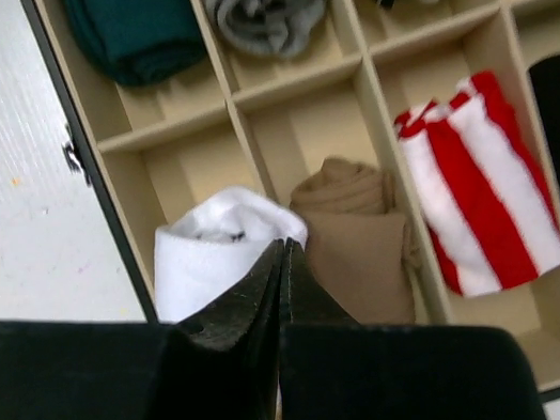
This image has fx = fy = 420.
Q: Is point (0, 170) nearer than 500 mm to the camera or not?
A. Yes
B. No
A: A
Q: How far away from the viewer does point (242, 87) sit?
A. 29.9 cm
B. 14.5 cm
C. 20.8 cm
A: C
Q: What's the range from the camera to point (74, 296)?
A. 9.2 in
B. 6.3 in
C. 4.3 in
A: A
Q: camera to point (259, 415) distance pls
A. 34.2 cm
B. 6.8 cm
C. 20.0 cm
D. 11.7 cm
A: B
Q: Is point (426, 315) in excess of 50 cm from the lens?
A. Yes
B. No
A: B
